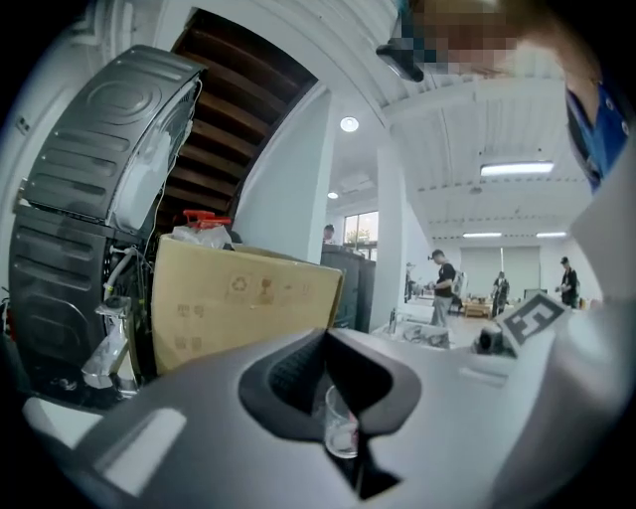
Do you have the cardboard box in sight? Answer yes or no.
Yes.
